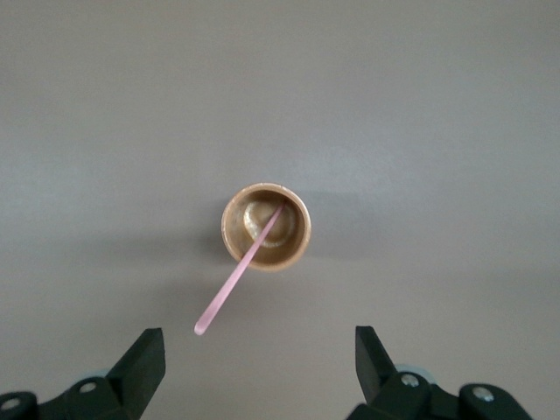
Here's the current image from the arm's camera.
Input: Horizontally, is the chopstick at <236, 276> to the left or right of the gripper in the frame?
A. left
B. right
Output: A
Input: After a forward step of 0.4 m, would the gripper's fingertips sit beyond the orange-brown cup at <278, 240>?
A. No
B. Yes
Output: B
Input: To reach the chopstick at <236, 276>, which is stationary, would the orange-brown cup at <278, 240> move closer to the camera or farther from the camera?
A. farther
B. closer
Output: B
